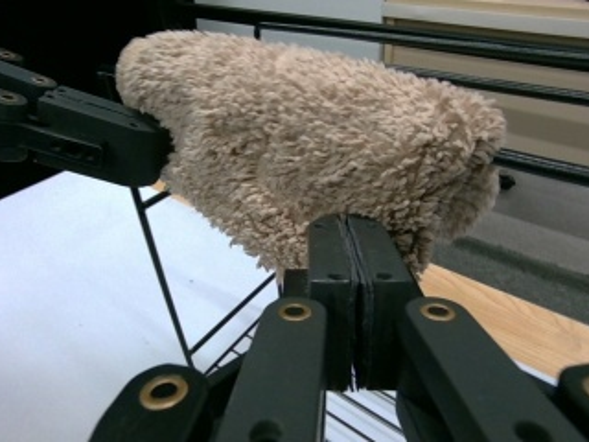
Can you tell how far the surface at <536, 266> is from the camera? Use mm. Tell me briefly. The surface at <536, 266> is at a depth of 1270 mm.
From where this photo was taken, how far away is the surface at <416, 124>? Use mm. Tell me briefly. Seen from the camera, the surface at <416, 124> lies at a depth of 112 mm.
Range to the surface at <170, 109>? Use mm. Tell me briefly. The camera sees the surface at <170, 109> at a depth of 145 mm.
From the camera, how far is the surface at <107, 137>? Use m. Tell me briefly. Relative to the camera, the surface at <107, 137> sits at a depth of 0.138 m.
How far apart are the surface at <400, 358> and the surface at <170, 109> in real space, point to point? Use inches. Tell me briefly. The straight-line distance between the surface at <400, 358> and the surface at <170, 109> is 4.6 in.
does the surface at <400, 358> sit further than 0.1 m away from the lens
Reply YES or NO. NO
